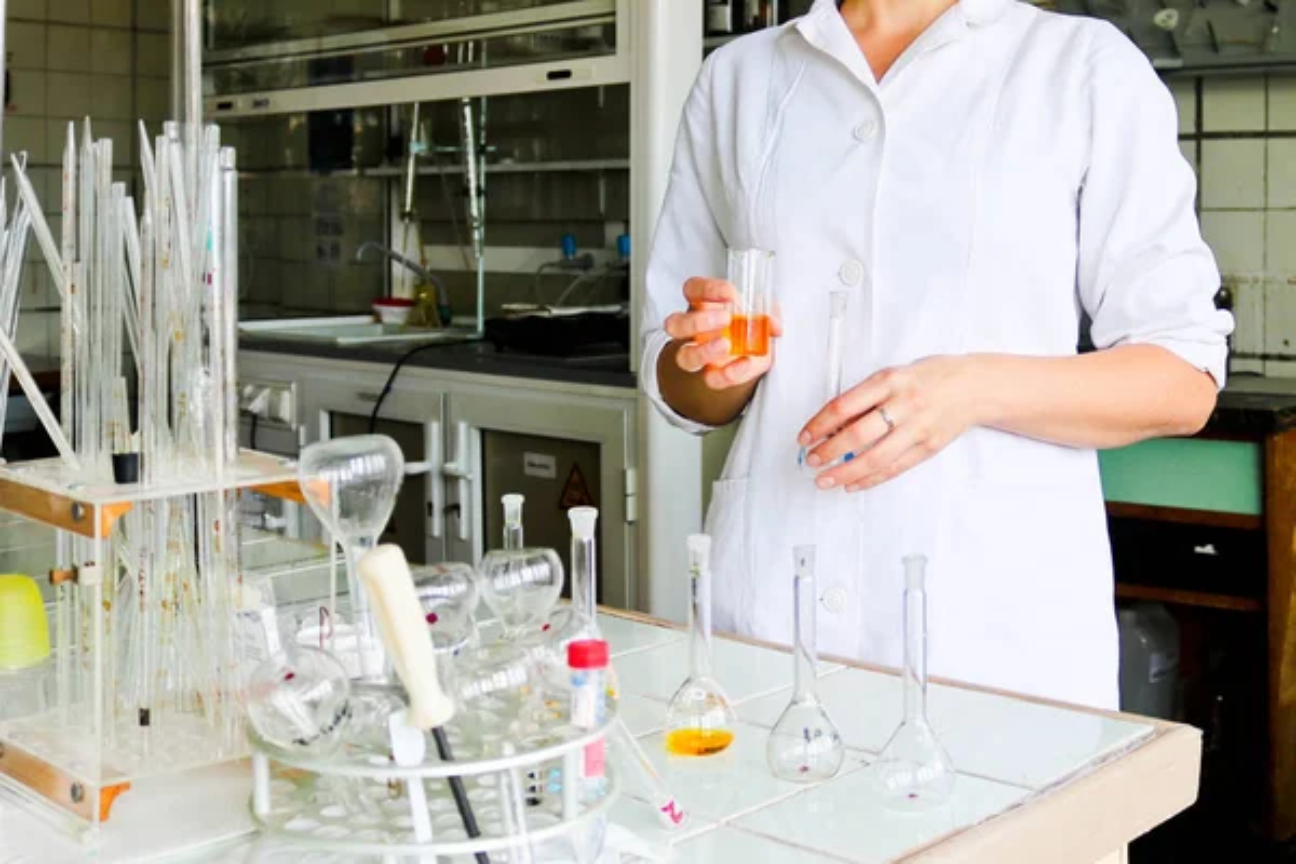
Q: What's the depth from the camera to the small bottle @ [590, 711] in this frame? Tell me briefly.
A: Depth: 5.0ft.
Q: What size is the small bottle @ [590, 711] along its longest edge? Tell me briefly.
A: 0.3ft end to end.
